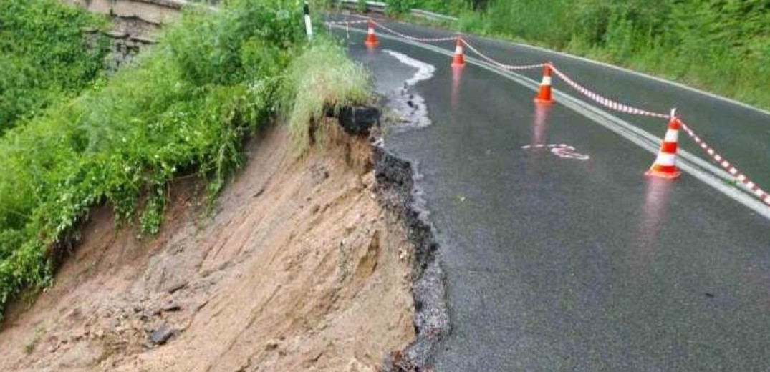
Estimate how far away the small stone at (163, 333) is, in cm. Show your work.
Opposite edges: (150, 341), (174, 328)
Actual span ≈ 24.0 cm
Apparent span = √((174 − 150)² + (341 − 328)²) = 27 px
Focal length ≈ 820 px
Depth = focal length × actual span ÷ apparent span = 820 × 24.0 ÷ 27 = 728.9 cm
